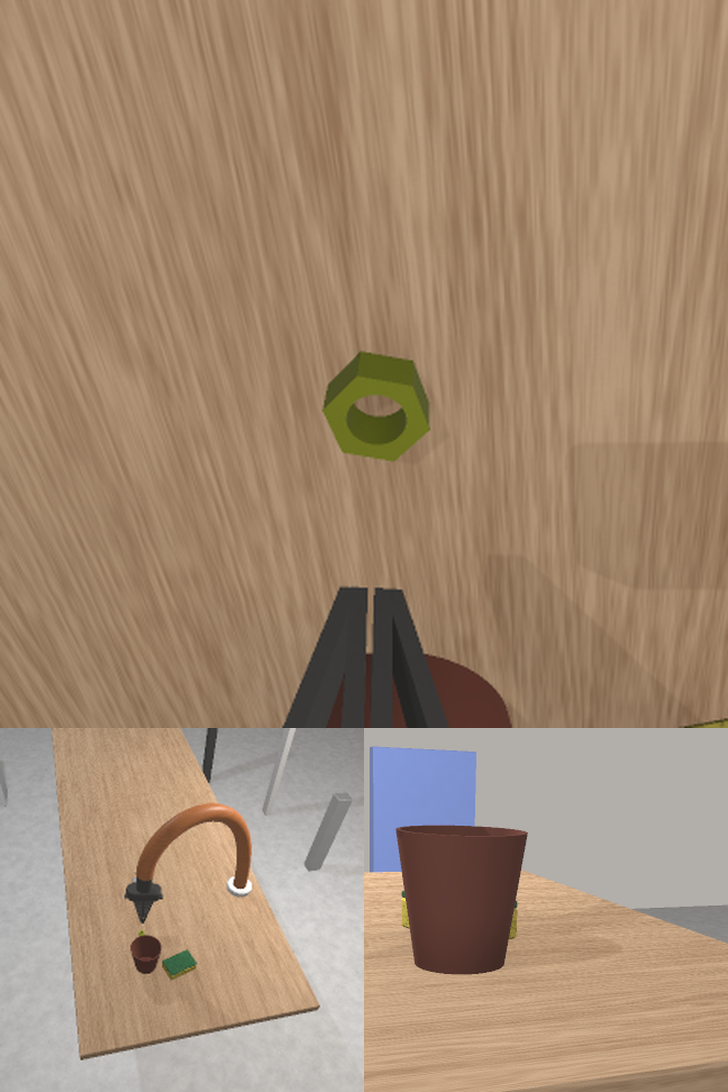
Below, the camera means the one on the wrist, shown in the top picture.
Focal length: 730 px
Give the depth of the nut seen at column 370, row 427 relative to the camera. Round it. 16 cm
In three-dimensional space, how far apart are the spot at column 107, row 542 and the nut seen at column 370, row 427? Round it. 8 cm
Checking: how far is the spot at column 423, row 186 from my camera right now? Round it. 13 cm
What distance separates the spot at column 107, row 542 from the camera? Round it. 19 cm
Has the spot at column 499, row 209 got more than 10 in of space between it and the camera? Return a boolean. False
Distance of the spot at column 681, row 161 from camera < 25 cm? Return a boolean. True
